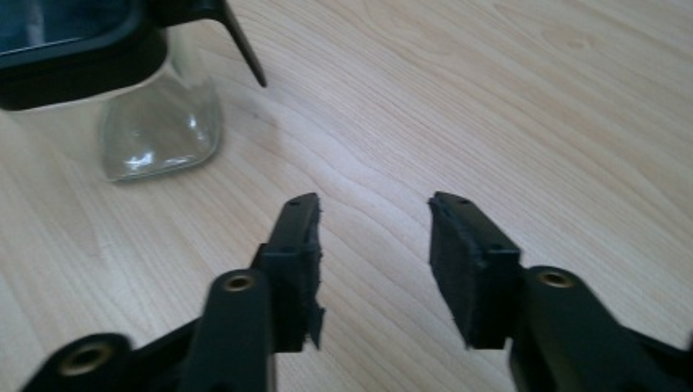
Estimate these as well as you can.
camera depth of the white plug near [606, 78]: Not in frame.
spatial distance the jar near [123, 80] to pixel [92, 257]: 0.102 meters.
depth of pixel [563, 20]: 0.246 meters.
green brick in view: No.
